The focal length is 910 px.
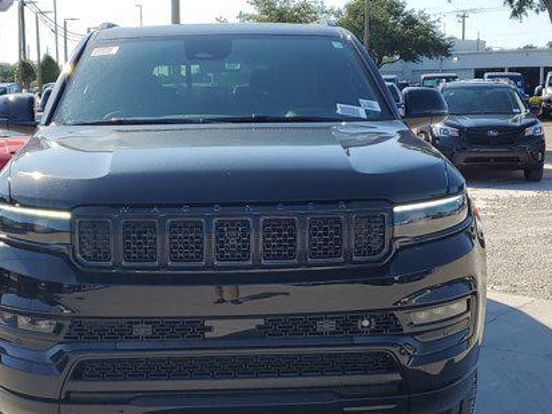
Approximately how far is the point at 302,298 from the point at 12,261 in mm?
999

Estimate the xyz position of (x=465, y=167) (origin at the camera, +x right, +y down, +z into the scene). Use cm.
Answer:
(331, -69, 1613)

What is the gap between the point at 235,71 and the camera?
14.8 feet

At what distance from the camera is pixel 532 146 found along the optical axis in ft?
49.1

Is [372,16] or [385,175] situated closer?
[385,175]

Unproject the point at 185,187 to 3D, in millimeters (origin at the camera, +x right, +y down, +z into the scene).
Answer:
(-308, -66, 3085)

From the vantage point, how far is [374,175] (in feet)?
10.5

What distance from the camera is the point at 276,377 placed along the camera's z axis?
119 inches

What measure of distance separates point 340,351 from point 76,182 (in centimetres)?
107

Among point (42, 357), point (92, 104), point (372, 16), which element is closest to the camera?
point (42, 357)

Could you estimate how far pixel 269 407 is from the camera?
9.91 ft

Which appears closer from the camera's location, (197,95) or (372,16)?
(197,95)

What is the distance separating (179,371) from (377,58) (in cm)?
7007

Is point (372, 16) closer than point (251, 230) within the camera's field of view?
No

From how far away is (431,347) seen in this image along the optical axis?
313 centimetres

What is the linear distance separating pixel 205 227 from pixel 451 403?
1.07 m

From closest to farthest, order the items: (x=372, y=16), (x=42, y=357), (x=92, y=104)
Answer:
1. (x=42, y=357)
2. (x=92, y=104)
3. (x=372, y=16)

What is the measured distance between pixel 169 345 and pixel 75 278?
38cm

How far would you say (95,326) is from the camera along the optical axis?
3001 mm

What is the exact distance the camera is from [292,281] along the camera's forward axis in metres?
3.02

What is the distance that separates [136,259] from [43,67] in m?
67.5

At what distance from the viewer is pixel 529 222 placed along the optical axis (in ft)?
34.3

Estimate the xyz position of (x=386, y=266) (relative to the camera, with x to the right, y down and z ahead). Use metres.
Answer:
(0.37, 0.20, 3.10)
